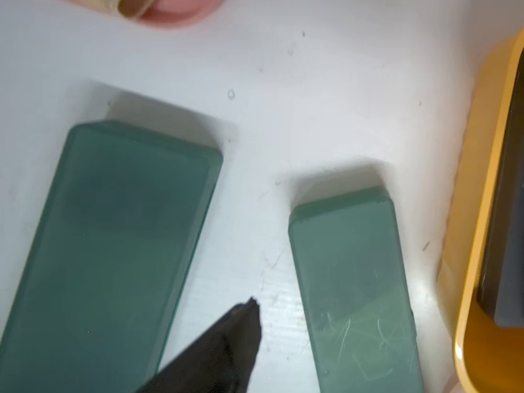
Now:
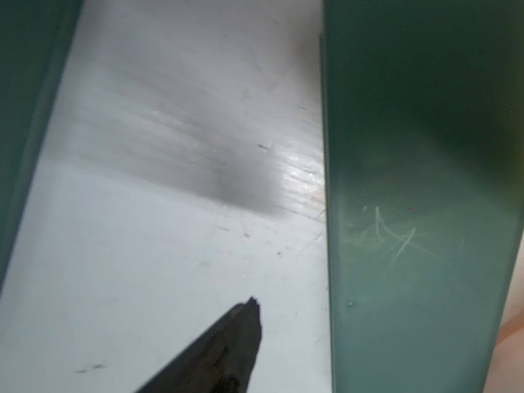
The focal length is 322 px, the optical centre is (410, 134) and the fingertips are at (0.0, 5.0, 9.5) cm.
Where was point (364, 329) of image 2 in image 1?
[337, 386]
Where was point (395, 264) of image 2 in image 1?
[345, 342]
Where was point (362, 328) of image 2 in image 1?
[336, 386]
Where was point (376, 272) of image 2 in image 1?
[335, 353]
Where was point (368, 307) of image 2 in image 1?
[336, 372]
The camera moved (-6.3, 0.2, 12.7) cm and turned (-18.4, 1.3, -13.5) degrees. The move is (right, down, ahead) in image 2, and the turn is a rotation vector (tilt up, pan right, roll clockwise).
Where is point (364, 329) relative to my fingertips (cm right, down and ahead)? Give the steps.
Match in image 1: (337, 386)
Lens distortion: small, but non-square pixels can throw off triangulation
Depth: about 12.1 cm
Right of the camera: about -1.7 cm
Down from the camera: about 6.9 cm
Offset = (right, down, depth) - fingertips = (-1.7, 6.9, 12.1) - (0.0, 5.0, 9.5) = (-1.7, 1.9, 2.6) cm
Would the fingertips close on that exact spot? no
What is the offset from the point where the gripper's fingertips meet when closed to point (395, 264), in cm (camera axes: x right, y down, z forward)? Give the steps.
Match in image 1: (345, 342)
Lens distortion: small
Corrected for the turn = (345, 342) rotated by (18.4, -1.3, 13.5) degrees = (316, 200)
Parallax in x = 316 - 395 = -79 px
Pixels from centre = 316 - 410 = -94 px
Depth = (focal length * move right - pixels from centre * move ahead) / parallax = (322 * (-6.3) - (-94) * 12.7) / (-79) = (-2028.6 - (-1193.8)) / (-79) = -834.8 / (-79) = 10.6 cm
Right of the camera: about -0.5 cm
Down from the camera: about 4.0 cm
Offset = (right, down, depth) - fingertips = (-0.5, 4.0, 10.6) - (0.0, 5.0, 9.5) = (-0.5, -1.0, 1.1) cm
Would the fingertips close on that exact spot? maybe
